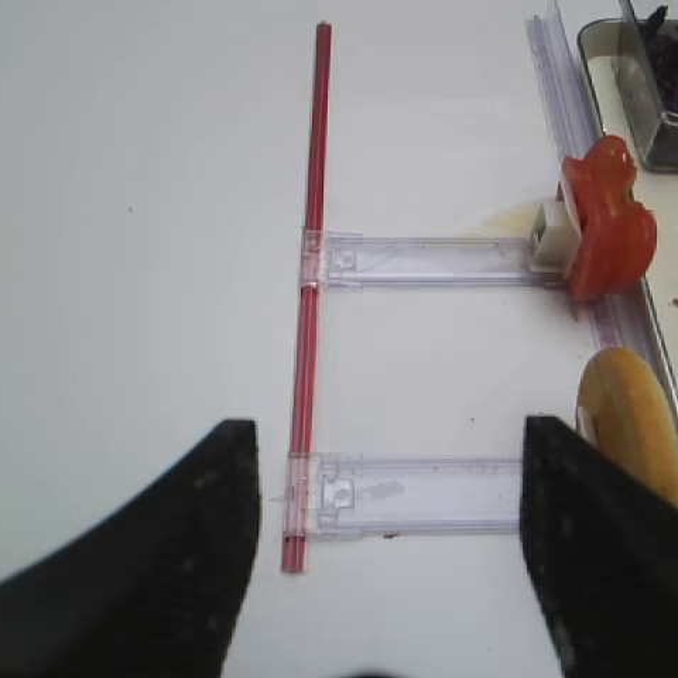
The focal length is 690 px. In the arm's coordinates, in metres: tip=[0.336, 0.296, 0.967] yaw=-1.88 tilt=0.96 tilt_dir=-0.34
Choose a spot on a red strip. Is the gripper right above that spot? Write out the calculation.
Red strip: at (308, 317)
Spot straight below the gripper: (363, 646)
Error right in the picture ≈ -0.033 m
Error up in the picture ≈ 0.165 m
Picture right, in the arm's axes = (cos(yaw), sin(yaw)) = (cos(-1.88), sin(-1.88)) = (-0.304, -0.953)
Picture up, in the arm's axes = (-sin(yaw), cos(yaw)) = (0.953, -0.304)
Move = error right × picture right + error up × picture up = -0.033 × (-0.304, -0.953) + 0.165 × (0.953, -0.304) = (0.167, -0.019) m
New position = tip + move = (0.336, 0.296) + (0.167, -0.019) = (0.503, 0.277) m
Length of the move = √(0.167² + (-0.019)²) = 0.168 m
Lined up (within 0.02 m)? 0.168 ≥ 0.02, so no
